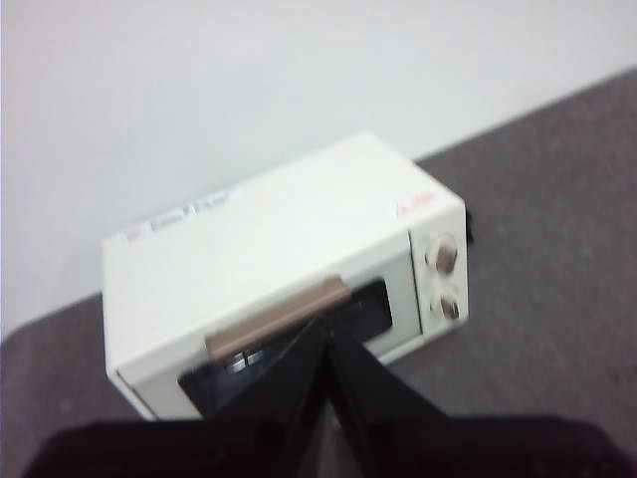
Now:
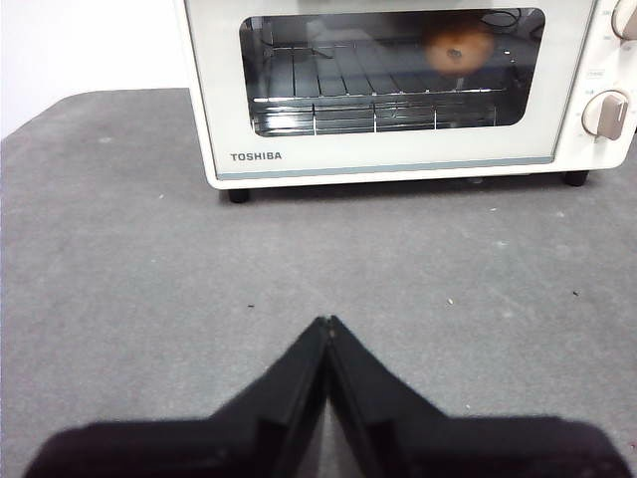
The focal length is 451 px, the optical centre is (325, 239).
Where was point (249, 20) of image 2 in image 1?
[187, 371]
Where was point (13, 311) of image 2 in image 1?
out of view
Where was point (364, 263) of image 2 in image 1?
out of view
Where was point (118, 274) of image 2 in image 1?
out of view
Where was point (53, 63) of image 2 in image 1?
out of view
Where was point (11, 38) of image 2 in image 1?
out of view
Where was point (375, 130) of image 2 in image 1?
hidden
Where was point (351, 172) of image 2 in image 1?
hidden
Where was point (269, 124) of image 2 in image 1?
hidden
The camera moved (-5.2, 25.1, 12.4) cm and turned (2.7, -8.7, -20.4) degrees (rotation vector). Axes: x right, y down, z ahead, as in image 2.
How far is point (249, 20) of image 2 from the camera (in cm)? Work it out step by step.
Match in image 1: (187, 371)
Lens distortion: small
With the camera's turn undone = (187, 371) rotated by (-2.7, 8.7, 20.4) degrees = (217, 345)
Disparity in y = 345 − 20 = 325 px
Pixels from centre = 345 − 239 = 106 px
Depth = (focal length × move down − pixels from centre × move ahead) / disparity = (451 × 25.1 − 106 × 12.4) / 325 = (11320.1 − 1314.4) / 325 = 10005.7 / 325 = 30.8 cm
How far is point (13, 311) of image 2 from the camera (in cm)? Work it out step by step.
Match in image 1: out of view, so can't triangulate
Depth by eye ≈ 30.0 cm
